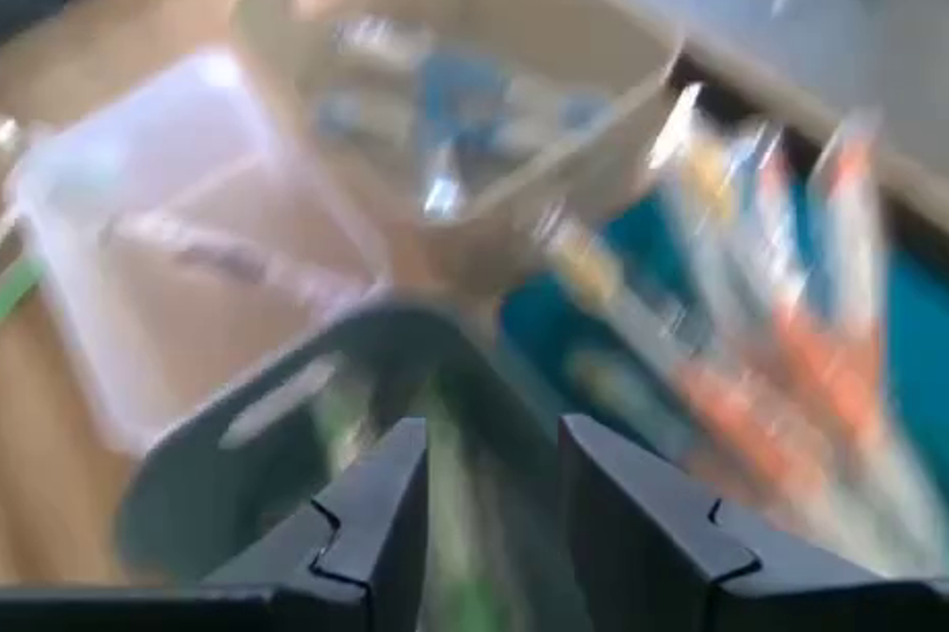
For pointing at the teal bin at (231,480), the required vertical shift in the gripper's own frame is down.
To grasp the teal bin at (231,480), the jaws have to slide left.
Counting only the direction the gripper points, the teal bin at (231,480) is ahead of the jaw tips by 0.12 metres.
